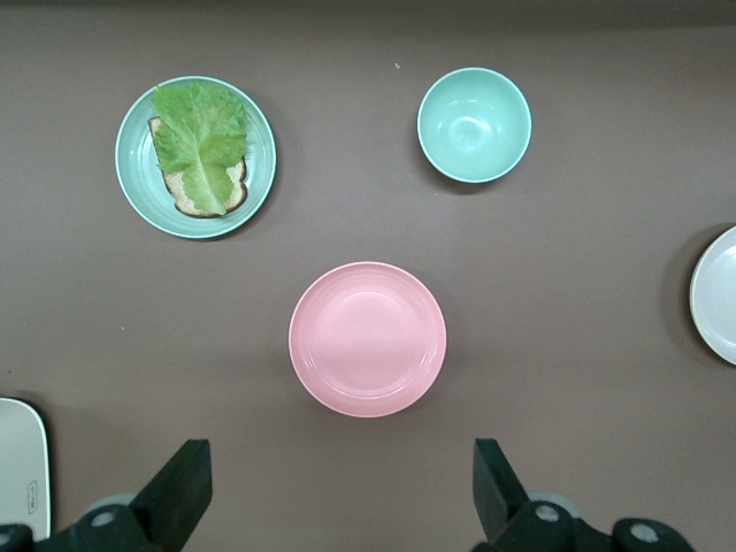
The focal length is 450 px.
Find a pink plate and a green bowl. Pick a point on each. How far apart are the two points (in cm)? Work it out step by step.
Pink plate: pixel (366, 332), depth ≈ 57.8 cm
Green bowl: pixel (474, 121), depth ≈ 56.0 cm
Difference across the image ≈ 30.1 cm
Depth difference = 57.8 − 56.0 = 1.8 cm
Straight-line distance = √(difference across the image² + depth difference²) = √(30.1² + 1.8²) = 30.2 cm
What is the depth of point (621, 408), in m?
0.585
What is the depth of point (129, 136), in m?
0.556
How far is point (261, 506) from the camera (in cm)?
59.2
